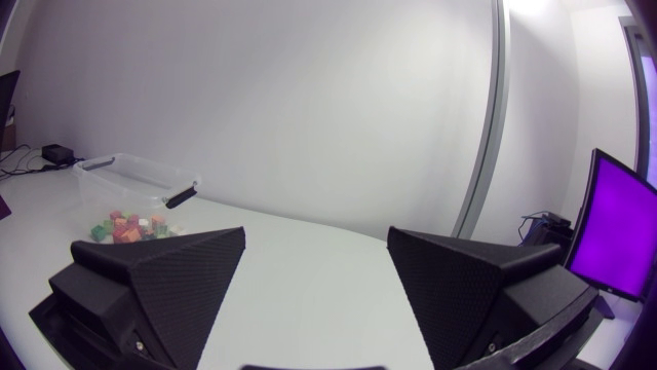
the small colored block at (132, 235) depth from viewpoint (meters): 0.319
